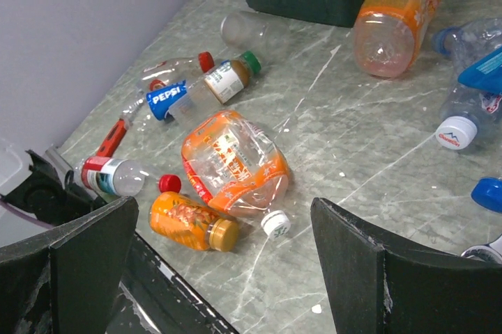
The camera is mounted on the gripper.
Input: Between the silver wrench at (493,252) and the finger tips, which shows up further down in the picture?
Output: The silver wrench at (493,252)
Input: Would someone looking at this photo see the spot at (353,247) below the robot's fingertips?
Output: Yes
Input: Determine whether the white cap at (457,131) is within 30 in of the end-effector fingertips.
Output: Yes
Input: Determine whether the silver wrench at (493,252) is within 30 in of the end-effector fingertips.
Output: Yes
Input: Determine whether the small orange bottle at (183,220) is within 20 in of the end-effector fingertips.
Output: Yes
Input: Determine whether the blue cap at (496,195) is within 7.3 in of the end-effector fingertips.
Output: No
